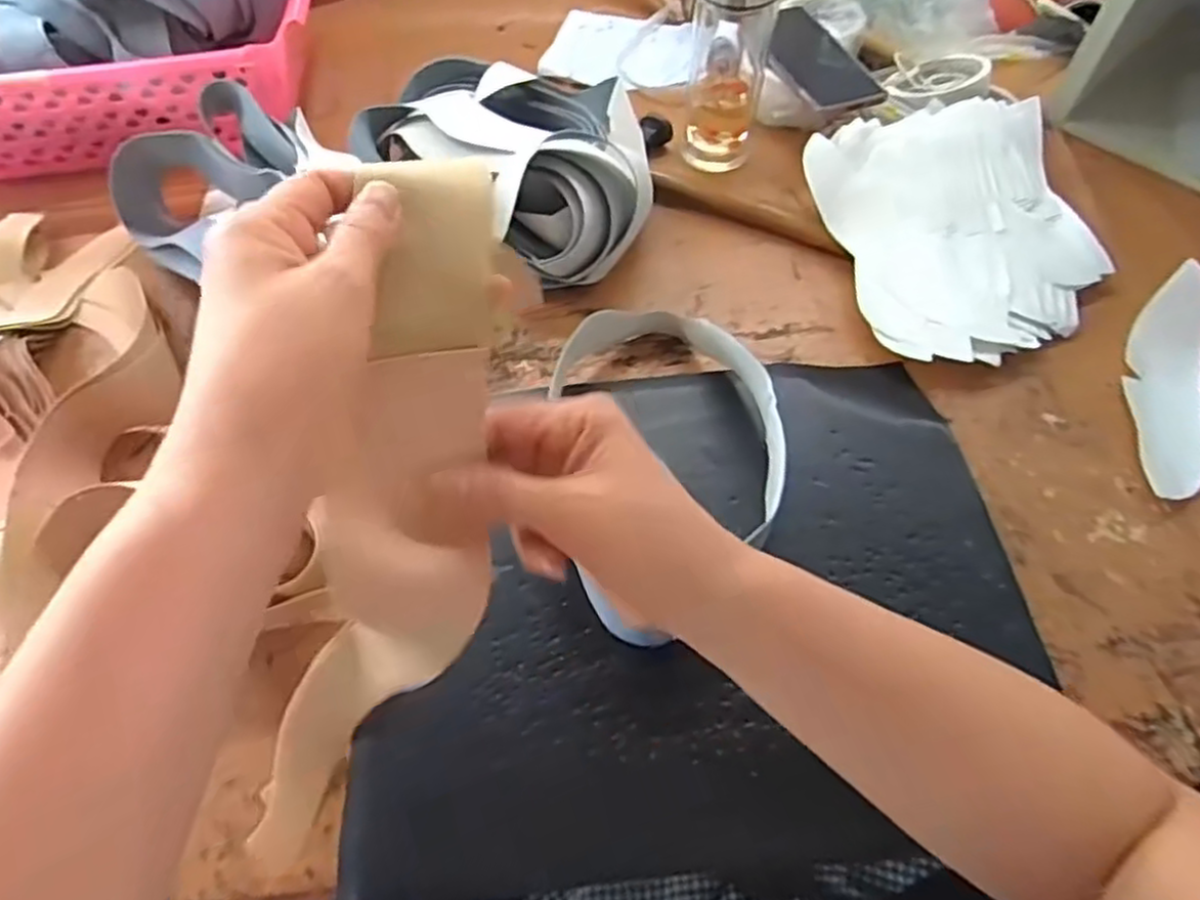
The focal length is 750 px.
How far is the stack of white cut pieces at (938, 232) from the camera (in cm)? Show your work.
Edge pixels: (912, 114), (1014, 354)
Real size ≈ 22.5 cm
Apparent size = √((1014 − 912)² + (354 − 114)²) = 261 px
Distance = focal length × real size ÷ apparent size = 750 × 22.5 ÷ 261 = 64.7 cm
